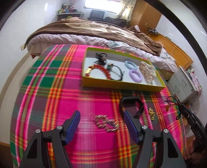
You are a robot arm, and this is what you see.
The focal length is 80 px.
Operator: Say the depth of point (106, 32). In mm, please. Answer in a sentence.
Robot: In this image, the depth of point (106, 32) is roughly 678mm.
Operator: Going by depth from the camera, is point (97, 44) the nearer one relative to point (142, 74)? Write 1 for yes and 0 for no.
Robot: 0
Operator: distance camera point (130, 120)
In mm, please. Answer in a sentence.
Robot: Point (130, 120) is at a depth of 91mm.
